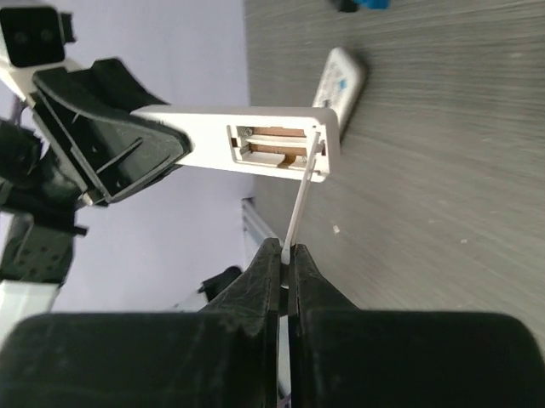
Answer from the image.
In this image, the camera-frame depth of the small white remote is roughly 347 millimeters.
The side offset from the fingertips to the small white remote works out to 49 millimeters right.
